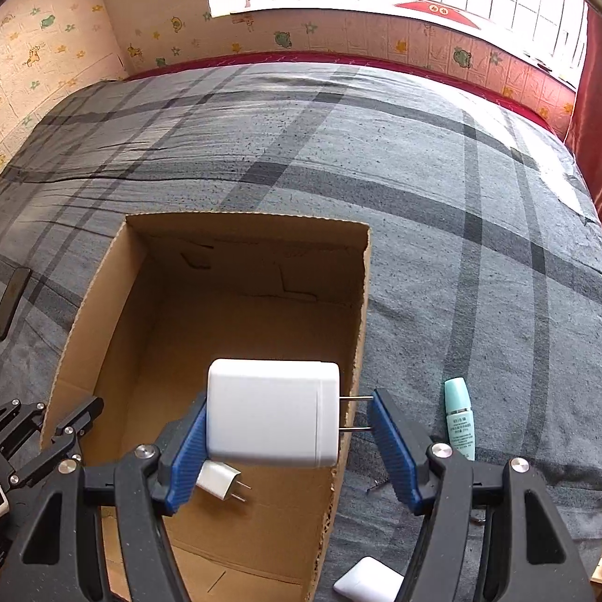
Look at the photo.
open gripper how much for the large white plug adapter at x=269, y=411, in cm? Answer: 4.8
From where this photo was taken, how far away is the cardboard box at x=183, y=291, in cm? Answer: 30.6
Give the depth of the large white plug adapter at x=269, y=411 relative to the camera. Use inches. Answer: 3.9
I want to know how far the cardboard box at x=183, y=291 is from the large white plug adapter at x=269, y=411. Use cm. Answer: 24.6
